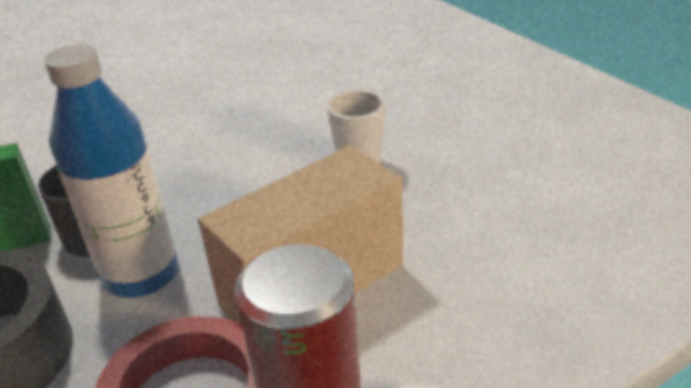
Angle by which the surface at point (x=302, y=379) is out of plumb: 0 degrees
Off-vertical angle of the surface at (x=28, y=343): 1 degree
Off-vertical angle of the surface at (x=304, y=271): 90 degrees
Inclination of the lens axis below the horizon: 36 degrees
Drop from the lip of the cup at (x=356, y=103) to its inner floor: 5.7 cm
